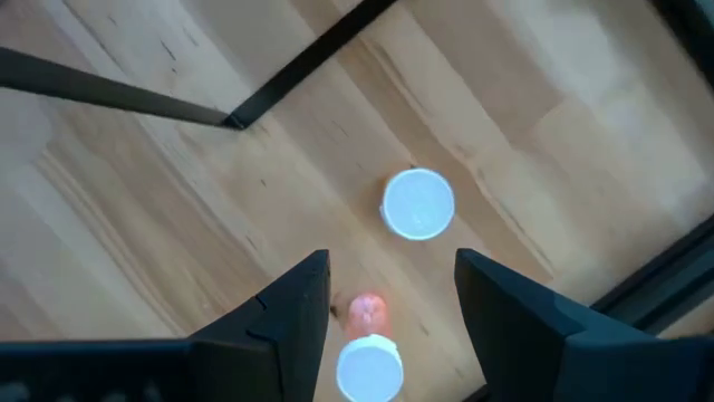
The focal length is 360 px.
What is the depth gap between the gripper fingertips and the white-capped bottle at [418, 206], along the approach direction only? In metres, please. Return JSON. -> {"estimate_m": 0.028}
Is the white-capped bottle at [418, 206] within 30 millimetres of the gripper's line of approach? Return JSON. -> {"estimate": true}
